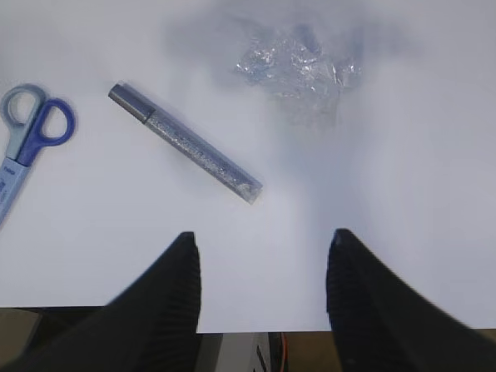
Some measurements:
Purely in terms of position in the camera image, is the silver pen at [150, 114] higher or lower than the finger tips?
Higher.
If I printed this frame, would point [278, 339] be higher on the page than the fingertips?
No.
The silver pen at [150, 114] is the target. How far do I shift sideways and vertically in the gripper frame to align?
3.0 in to the left; 0.8 in down.
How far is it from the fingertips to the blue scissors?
About 10.0 in.
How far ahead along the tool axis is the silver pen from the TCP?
About 7.2 in.
